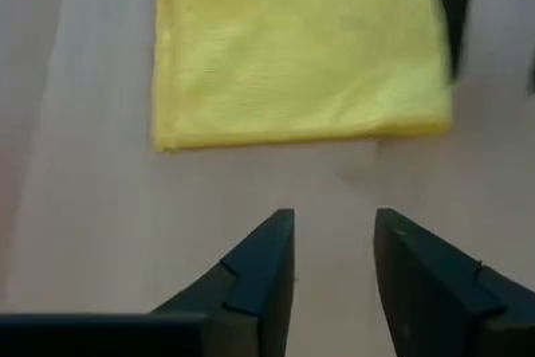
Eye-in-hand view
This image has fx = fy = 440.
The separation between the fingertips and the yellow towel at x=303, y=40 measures 217 mm.
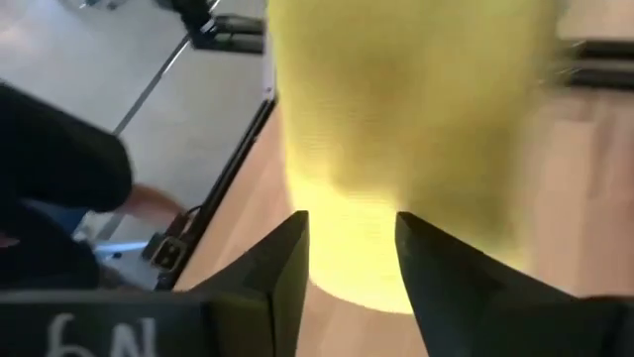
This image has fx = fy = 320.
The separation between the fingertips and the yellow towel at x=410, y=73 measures 56 mm.
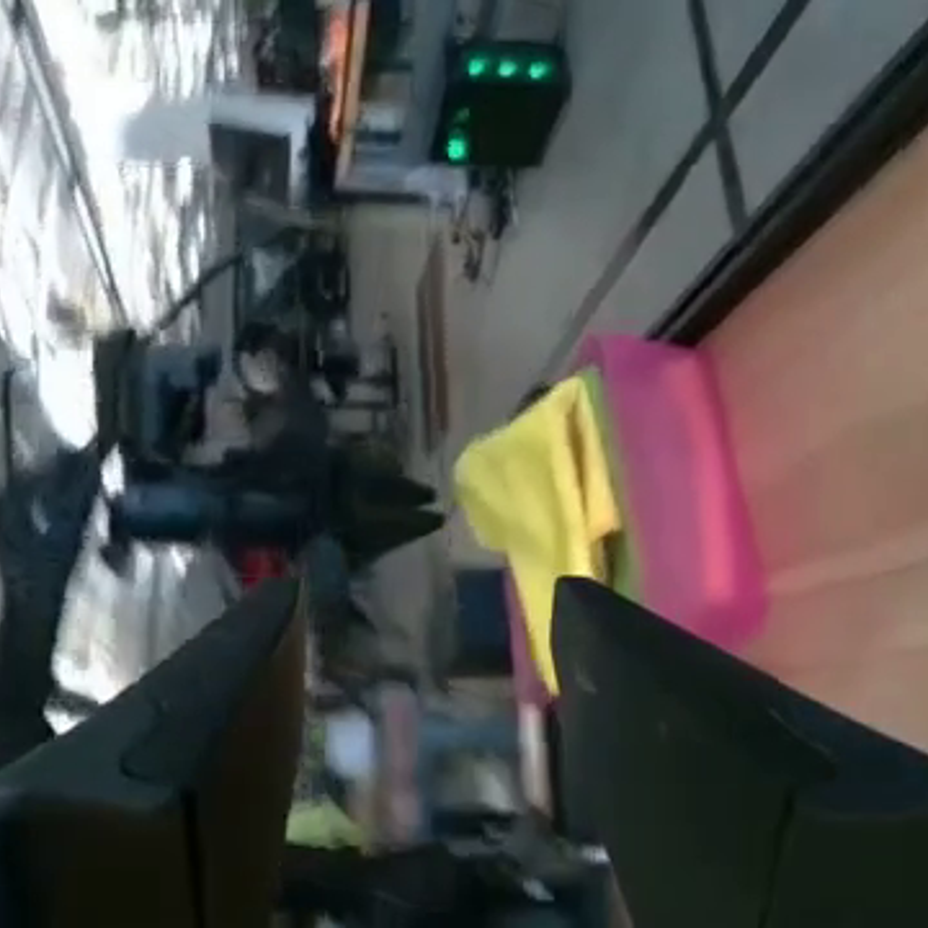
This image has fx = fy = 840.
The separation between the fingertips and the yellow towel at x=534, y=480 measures 415 mm.
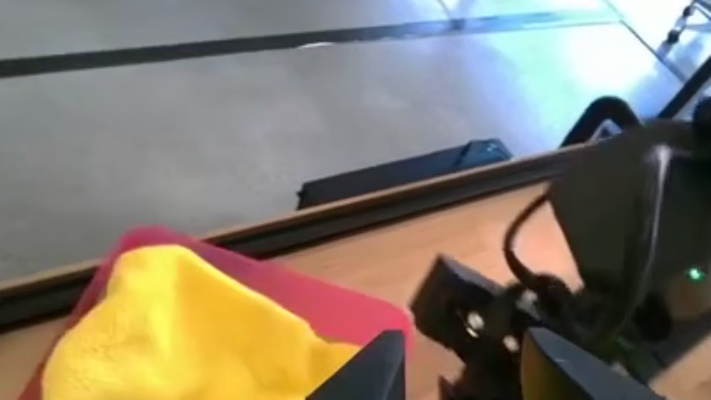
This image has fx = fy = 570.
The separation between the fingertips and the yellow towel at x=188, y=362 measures 237 mm.
